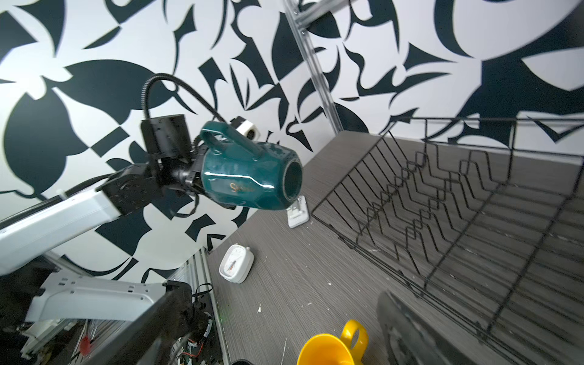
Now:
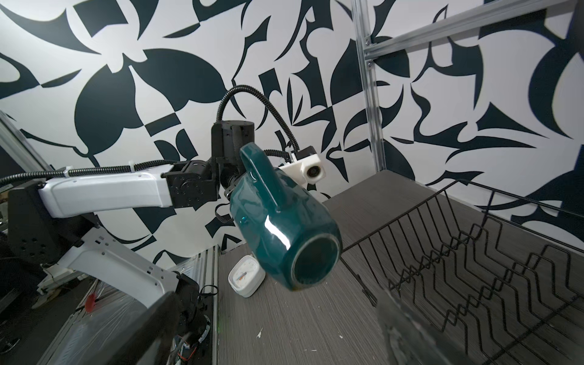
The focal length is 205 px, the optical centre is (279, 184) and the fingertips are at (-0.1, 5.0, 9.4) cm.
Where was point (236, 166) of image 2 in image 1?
[179, 158]
